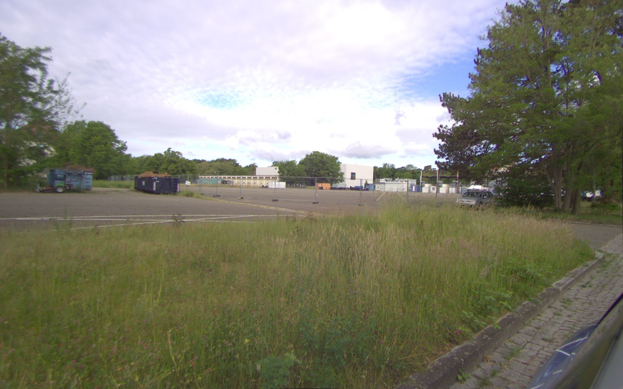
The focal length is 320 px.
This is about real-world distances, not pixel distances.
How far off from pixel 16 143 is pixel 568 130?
3391 centimetres

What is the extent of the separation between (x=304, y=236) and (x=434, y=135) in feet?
87.2

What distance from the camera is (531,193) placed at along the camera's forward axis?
20.2 meters

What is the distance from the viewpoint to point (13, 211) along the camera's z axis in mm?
10013

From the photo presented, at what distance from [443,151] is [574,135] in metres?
14.6

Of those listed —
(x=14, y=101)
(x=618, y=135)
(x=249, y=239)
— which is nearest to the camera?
(x=249, y=239)

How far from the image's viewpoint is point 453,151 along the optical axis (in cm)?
2818

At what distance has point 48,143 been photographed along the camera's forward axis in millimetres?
21278

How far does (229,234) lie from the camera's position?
6141mm

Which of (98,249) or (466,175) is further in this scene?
(466,175)

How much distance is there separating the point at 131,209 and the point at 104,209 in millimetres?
894

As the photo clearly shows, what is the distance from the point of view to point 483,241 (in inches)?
236

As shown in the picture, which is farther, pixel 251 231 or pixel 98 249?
pixel 251 231

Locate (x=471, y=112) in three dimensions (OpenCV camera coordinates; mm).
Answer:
(12028, -5549, 23637)

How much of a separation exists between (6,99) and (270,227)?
2359cm

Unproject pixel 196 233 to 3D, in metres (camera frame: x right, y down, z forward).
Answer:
(-2.05, 0.75, 5.95)

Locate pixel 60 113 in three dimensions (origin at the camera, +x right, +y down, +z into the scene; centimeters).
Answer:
(-1764, -531, 2298)

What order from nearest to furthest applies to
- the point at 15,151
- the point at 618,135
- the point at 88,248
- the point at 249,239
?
1. the point at 88,248
2. the point at 249,239
3. the point at 618,135
4. the point at 15,151

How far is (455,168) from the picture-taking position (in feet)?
91.5

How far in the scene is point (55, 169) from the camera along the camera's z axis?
24.7 metres

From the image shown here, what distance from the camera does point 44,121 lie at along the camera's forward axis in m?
20.9

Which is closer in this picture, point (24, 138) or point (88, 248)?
point (88, 248)

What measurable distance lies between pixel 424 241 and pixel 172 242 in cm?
462
